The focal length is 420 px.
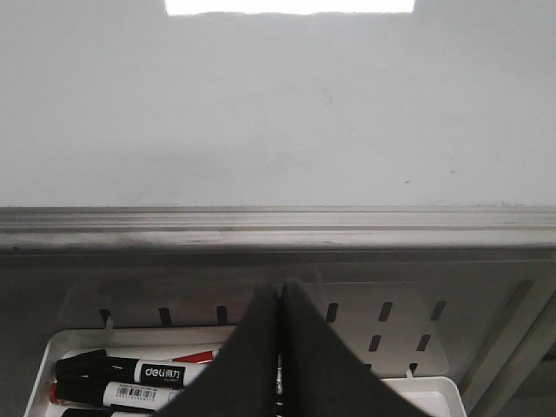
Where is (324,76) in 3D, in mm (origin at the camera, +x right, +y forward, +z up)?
(21, 209, 60)

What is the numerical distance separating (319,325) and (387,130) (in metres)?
0.138

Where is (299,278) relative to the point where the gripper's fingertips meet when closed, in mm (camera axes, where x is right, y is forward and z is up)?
(9, 108, -10)

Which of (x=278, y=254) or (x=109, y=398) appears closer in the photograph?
(x=278, y=254)

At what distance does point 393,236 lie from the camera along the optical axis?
19.1 cm

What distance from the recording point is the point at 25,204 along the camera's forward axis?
19.2 cm

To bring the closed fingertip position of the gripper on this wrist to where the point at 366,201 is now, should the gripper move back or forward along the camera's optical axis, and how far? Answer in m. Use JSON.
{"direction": "forward", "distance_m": 0.081}

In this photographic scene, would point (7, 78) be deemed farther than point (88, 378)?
No

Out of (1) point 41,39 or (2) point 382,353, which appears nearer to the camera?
(1) point 41,39

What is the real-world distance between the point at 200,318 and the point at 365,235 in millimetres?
162

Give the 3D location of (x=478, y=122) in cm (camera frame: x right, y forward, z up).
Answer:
(9.5, 20.7, 3.7)

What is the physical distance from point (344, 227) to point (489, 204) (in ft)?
0.227

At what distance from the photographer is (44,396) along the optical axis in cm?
28.0

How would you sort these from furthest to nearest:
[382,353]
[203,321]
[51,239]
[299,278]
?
[382,353] > [203,321] > [299,278] > [51,239]

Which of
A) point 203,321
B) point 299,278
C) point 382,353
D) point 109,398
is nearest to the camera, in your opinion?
point 299,278

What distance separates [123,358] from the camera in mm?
288

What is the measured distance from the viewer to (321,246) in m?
0.189

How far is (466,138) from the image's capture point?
0.205 meters

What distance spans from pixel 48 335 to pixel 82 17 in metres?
0.221

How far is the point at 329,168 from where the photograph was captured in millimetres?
202

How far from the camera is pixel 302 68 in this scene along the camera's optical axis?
20.9cm

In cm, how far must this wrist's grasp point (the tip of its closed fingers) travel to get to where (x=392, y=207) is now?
9.9

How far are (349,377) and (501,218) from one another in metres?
0.155

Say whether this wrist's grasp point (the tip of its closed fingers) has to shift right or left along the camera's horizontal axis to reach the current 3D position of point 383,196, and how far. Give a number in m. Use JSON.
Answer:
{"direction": "right", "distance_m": 0.047}

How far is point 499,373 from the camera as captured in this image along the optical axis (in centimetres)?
37.1

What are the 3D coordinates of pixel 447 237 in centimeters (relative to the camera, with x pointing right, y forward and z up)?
(7.5, 19.2, -1.7)

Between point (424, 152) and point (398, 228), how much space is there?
40 mm
